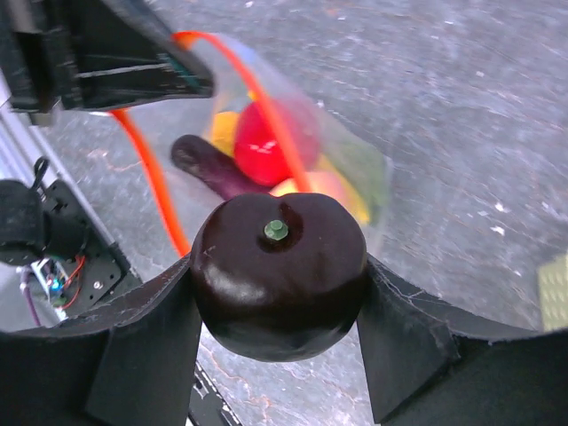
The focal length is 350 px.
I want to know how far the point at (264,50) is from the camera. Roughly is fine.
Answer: 480 millimetres.
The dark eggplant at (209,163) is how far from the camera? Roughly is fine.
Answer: 291 millimetres.
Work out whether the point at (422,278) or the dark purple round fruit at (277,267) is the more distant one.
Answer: The point at (422,278).
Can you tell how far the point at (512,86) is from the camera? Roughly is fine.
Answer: 385 millimetres.
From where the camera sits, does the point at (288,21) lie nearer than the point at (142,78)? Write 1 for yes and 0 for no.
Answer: 0
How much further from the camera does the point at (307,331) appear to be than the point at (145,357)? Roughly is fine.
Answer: 28 millimetres.
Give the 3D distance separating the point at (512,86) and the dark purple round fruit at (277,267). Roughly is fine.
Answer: 412 millimetres.
